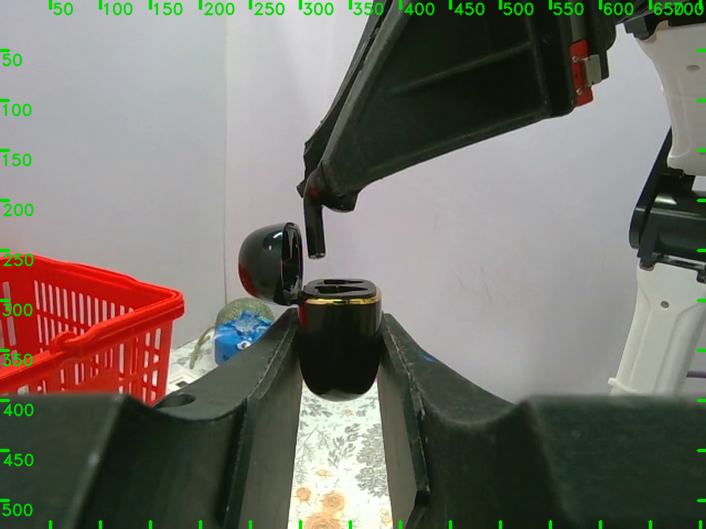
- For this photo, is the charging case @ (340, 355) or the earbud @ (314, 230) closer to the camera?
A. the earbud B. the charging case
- B
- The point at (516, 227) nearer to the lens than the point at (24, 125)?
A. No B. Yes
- A
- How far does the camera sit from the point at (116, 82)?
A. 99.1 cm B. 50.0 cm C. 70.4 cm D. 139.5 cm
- C
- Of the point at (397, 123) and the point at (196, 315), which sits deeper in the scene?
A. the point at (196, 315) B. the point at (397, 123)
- A
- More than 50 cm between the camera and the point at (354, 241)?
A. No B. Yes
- B
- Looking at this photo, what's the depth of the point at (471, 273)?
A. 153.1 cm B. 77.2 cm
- B
